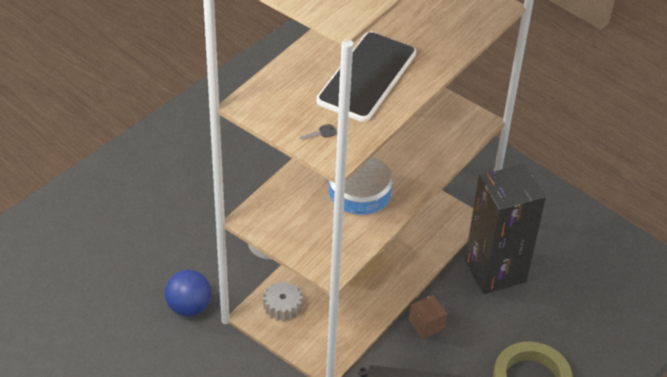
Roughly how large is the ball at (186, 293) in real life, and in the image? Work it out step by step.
Actual size ≈ 6.5 cm
Edges: (164, 293), (211, 293)
Apparent size = 211 - 164 = 47 px
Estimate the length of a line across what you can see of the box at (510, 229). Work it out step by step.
Actual size ≈ 9.7 cm
Edges: (470, 223), (536, 234)
Apparent size = √((536 - 470)² + (234 - 223)²) = 67 px
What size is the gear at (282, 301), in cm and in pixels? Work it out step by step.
Actual size ≈ 5.5 cm
Edges: (263, 301), (302, 301)
Apparent size = 302 - 263 = 39 px
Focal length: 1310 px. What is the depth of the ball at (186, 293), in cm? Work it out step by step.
Depth = focal length · actual size / apparent size = 1310 · 6.5 / 47 = 181.2 cm
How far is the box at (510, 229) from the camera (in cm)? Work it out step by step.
Depth = focal length · actual size / apparent size = 1310 · 9.7 / 67 = 189.7 cm
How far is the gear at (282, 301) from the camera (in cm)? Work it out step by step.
Depth = focal length · actual size / apparent size = 1310 · 5.5 / 39 = 184.7 cm
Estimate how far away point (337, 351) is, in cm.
184.9
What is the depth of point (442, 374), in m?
1.799
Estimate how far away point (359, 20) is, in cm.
135.8
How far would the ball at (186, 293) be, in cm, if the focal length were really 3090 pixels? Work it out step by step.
Depth = focal length · actual size / apparent size = 3090 · 6.5 / 47 = 427.3 cm
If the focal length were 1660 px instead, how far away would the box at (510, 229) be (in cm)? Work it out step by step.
Depth = focal length · actual size / apparent size = 1660 · 9.7 / 67 = 240.3 cm
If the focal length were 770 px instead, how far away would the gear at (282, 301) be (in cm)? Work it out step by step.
Depth = focal length · actual size / apparent size = 770 · 5.5 / 39 = 108.6 cm
